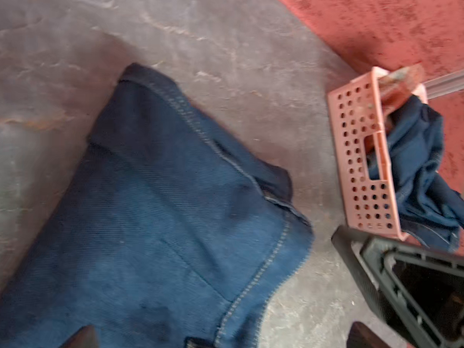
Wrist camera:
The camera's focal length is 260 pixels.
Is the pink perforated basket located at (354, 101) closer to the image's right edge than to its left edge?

yes

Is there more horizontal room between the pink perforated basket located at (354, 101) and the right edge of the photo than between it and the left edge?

no

